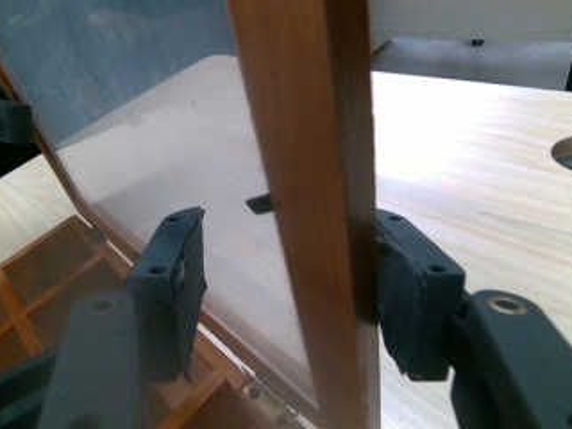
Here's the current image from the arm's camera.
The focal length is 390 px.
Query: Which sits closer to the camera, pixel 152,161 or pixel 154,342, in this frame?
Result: pixel 154,342
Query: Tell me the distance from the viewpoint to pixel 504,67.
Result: 1.571 m
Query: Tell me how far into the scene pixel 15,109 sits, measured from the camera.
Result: 0.201 m
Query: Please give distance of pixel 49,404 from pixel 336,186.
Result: 0.050 m
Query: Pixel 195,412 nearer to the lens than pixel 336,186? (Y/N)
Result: N
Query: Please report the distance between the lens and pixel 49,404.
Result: 0.045 m
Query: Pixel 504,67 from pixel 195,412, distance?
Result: 1.782 m
